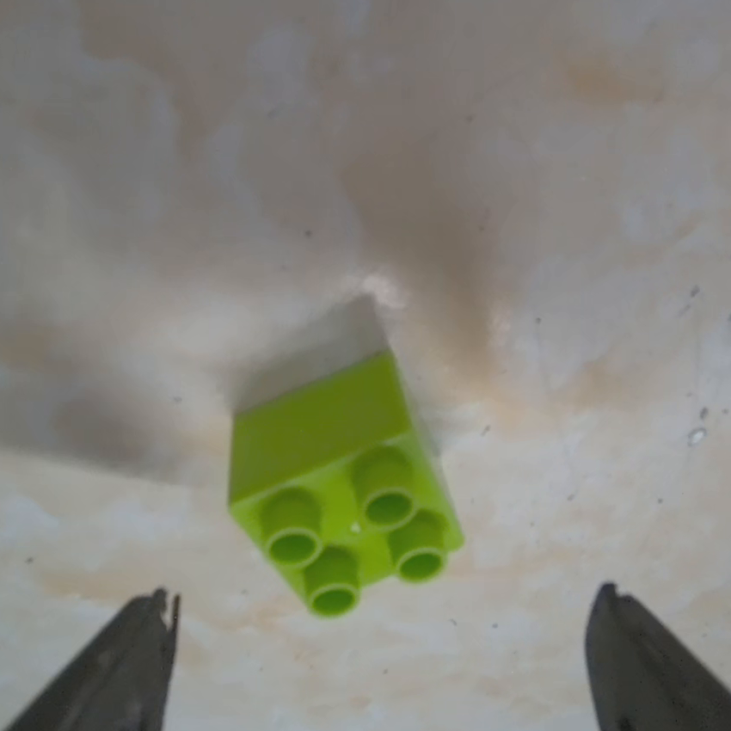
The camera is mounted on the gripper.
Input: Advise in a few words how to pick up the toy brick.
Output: Grip opposite flat sides, gently but firmly.
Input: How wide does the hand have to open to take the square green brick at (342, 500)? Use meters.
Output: Approx. 0.031m.
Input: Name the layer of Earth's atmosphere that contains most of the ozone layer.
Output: Most of the ozone layer is in the stratosphere.
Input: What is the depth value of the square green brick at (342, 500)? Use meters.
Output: Approx. 0.092m.
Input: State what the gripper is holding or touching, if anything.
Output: The gripper isn't holding anything.
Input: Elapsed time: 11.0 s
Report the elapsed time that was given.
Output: The elapsed time is 11.0 s.
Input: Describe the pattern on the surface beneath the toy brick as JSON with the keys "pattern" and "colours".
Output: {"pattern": "mottled, marble-like patches with small dark specks", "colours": ["cream", "beige", "pale grey"]}
